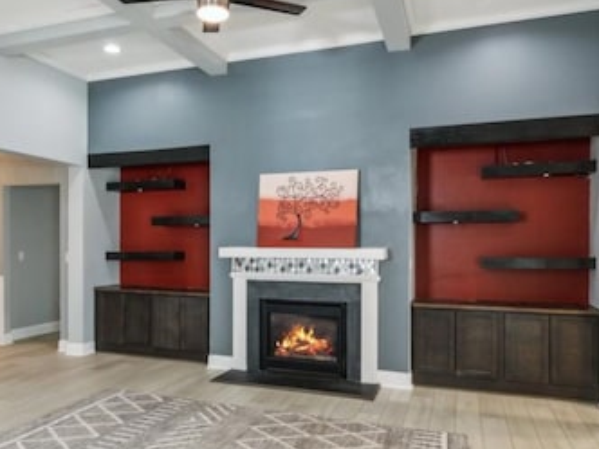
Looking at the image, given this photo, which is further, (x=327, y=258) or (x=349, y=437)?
(x=327, y=258)

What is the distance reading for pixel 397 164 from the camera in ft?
17.4

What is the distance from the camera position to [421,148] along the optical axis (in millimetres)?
5575

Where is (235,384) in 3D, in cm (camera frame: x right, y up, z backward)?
(-66, -160, -502)

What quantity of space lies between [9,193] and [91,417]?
4347 millimetres

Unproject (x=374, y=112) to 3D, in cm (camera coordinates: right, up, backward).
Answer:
(70, 110, -536)

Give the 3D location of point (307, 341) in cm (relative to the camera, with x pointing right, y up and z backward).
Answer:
(6, -123, -541)

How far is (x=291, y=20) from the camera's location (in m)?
4.86

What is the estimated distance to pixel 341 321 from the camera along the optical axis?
527 centimetres

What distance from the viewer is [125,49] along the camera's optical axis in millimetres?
5363

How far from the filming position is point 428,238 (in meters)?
5.68

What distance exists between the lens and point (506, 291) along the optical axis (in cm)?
548

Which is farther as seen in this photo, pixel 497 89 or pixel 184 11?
pixel 497 89

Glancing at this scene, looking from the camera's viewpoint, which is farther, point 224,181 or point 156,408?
point 224,181

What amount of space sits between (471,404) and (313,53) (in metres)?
3.72

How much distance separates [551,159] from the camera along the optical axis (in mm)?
5405

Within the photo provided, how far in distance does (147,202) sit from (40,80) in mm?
1924

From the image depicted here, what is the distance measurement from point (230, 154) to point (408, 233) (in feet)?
6.86

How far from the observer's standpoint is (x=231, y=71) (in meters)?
5.80

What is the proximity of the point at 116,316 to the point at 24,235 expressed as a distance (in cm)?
218

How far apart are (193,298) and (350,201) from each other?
2.11m
